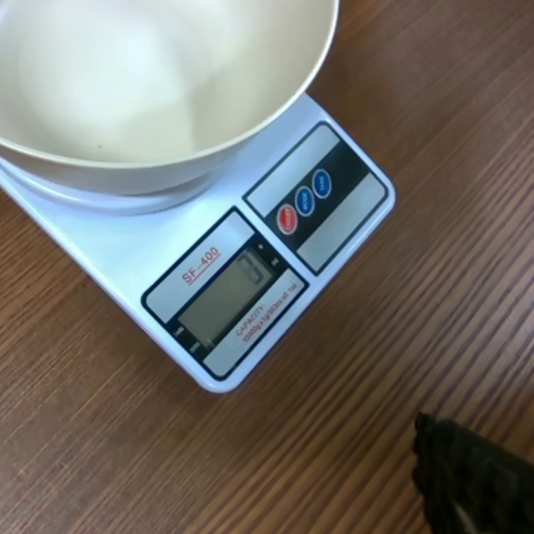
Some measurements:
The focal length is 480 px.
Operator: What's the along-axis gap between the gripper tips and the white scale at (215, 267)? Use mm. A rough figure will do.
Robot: 140 mm
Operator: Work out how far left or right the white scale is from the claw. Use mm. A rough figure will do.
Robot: 7 mm to the right
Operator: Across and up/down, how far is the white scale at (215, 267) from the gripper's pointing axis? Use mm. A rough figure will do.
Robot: 7 mm to the right; 31 mm down
